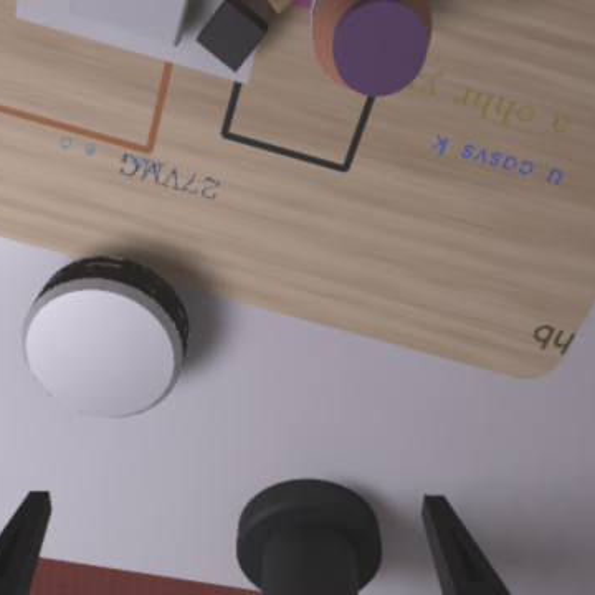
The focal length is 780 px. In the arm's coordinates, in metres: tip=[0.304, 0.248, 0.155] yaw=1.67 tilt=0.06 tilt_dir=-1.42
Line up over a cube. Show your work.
Cube: pixel (232, 33)
Spot straight below the gripper: (272, 131)
Offset right in the image ≈ -0.017 m
Offset up in the image ≈ 0.048 m
Image right, in the arm's axes = (cos(yaw), sin(yaw)) = (cos(1.67), sin(1.67)) = (-0.099, 0.995)
Image up, in the arm's axes = (-sin(yaw), cos(yaw)) = (-0.995, -0.099)
Move = offset right × image right + offset up × image up = -0.017 × (-0.099, 0.995) + 0.048 × (-0.995, -0.099) = (-0.046, -0.022) m
Target = tip + move = (0.304, 0.248) + (-0.046, -0.022) = (0.258, 0.226) m
Length of the move = √((-0.046)² + (-0.022)²) = 0.051 m
Already lined up (within 0.02 m)? 0.051 ≥ 0.02, so no
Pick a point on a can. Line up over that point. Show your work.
Can: pixel (106, 337)
Spot straight below the gripper: (272, 131)
Offset right in the image ≈ -0.080 m
Offset up in the image ≈ -0.099 m
Image right, in the arm's axes = (cos(yaw), sin(yaw)) = (cos(1.67), sin(1.67)) = (-0.099, 0.995)
Image up, in the arm's axes = (-sin(yaw), cos(yaw)) = (-0.995, -0.099)
Move = offset right × image right + offset up × image up = -0.080 × (-0.099, 0.995) + (-0.099) × (-0.995, -0.099) = (0.106, -0.070) m
Target = tip + move = (0.304, 0.248) + (0.106, -0.070) = (0.410, 0.178) m
Length of the move = √(0.106² + (-0.070)²) = 0.127 m
Already lined up (within 0.02 m)? 0.127 ≥ 0.02, so no
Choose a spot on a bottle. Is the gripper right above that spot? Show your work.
Bottle: pixel (371, 42)
Spot straight below the gripper: (272, 131)
Offset right in the image ≈ 0.033 m
Offset up in the image ≈ 0.060 m
Image right, in the arm's axes = (cos(yaw), sin(yaw)) = (cos(1.67), sin(1.67)) = (-0.099, 0.995)
Image up, in the arm's axes = (-sin(yaw), cos(yaw)) = (-0.995, -0.099)
Move = offset right × image right + offset up × image up = 0.033 × (-0.099, 0.995) + 0.060 × (-0.995, -0.099) = (-0.063, 0.027) m
Target = tip + move = (0.304, 0.248) + (-0.063, 0.027) = (0.241, 0.275) m
Length of the move = √((-0.063)² + 0.027²) = 0.069 m
Lined up (within 0.02 m)? 0.069 ≥ 0.02, so no
